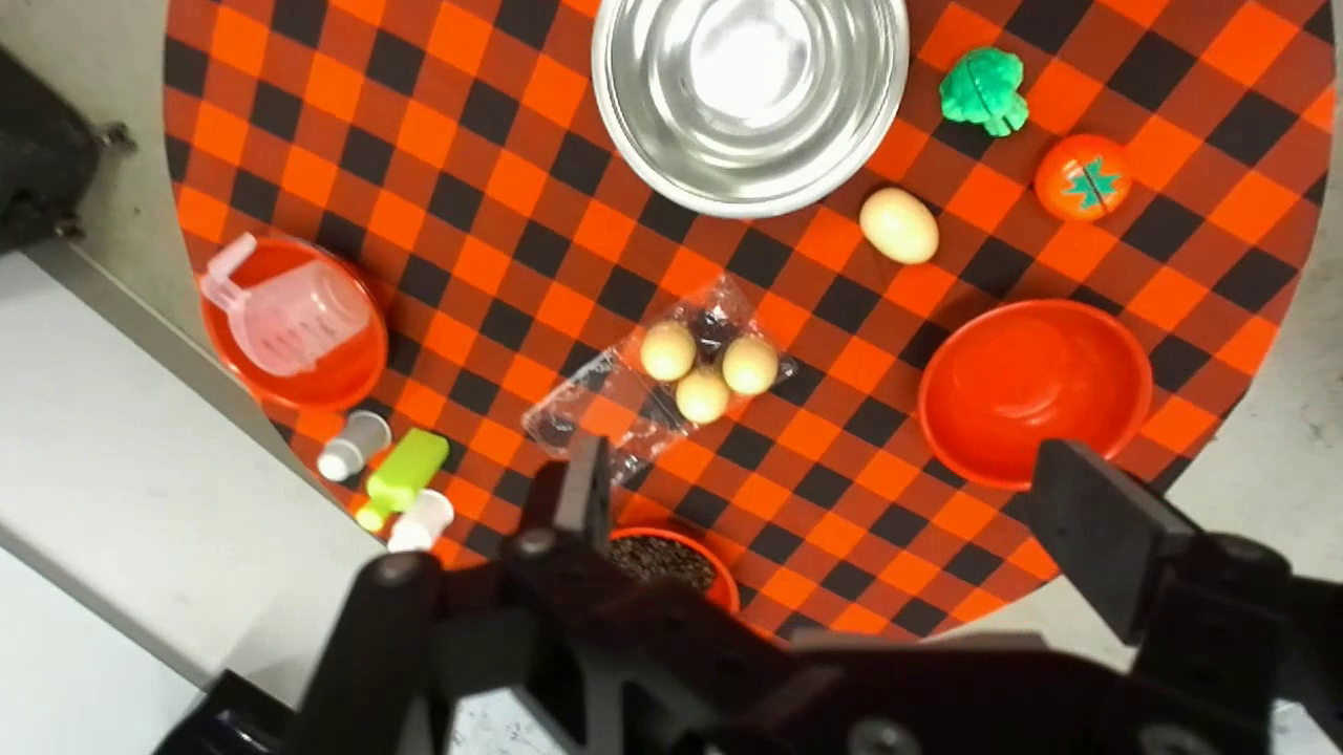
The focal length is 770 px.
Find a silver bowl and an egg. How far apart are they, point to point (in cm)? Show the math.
Silver bowl: at (751, 115), depth ~ 55.2 cm
Egg: at (899, 227), depth ~ 55.1 cm
Offset across the image ~ 13.3 cm
Depth offset = 55.2 - 55.1 = 0.1 cm
Total distance = sqrt(offset across the image**2 + depth offset**2) = sqrt(13.3**2 + 0.1**2) = 13.3 cm
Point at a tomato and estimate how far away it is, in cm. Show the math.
Pixel: (1083, 179)
Edges: (1082, 134), (1082, 220)
Apparent size = 220 - 134 = 86 px
Actual size ~ 5.7 cm
Distance from the camera = focal length * actual size / apparent size = 770 * 5.7 / 86 = 51.0 cm
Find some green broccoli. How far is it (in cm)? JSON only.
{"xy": [985, 91], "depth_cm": 49.9}
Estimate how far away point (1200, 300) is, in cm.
58.5
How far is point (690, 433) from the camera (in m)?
0.705
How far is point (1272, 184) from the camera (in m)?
0.542
